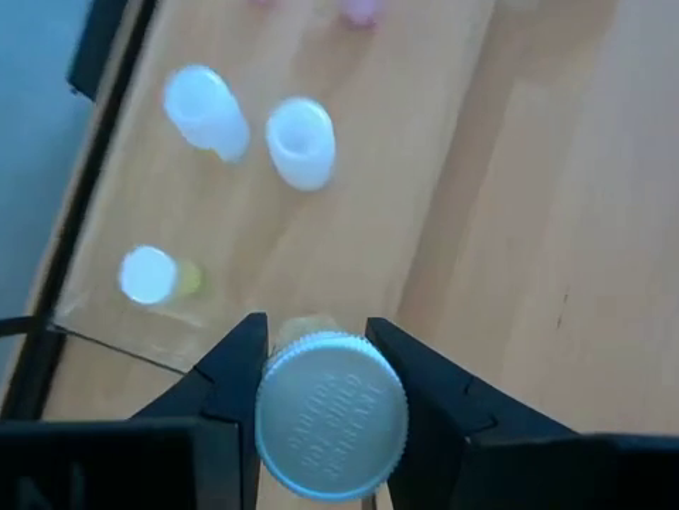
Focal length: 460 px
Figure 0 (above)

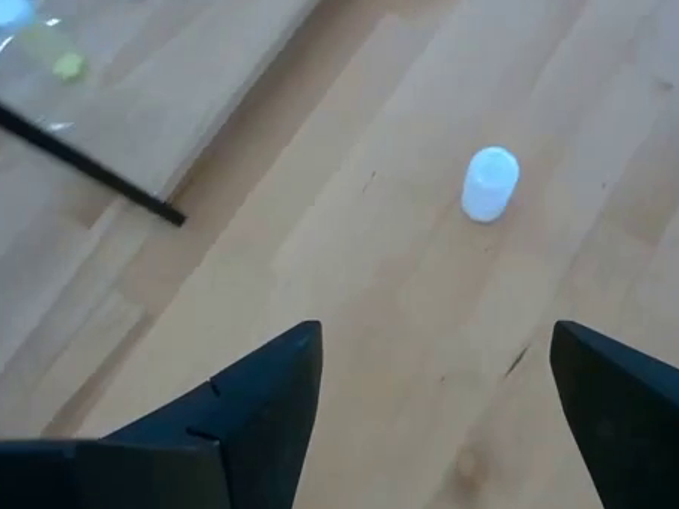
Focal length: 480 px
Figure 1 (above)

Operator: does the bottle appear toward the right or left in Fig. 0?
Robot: left
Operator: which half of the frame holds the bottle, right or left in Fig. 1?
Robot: right
